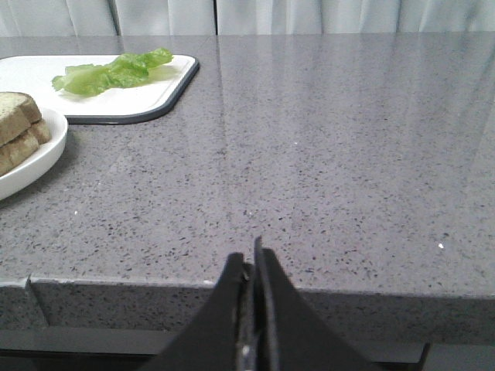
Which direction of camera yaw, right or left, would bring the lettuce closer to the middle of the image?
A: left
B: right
A: left
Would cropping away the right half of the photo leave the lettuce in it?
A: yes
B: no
A: yes
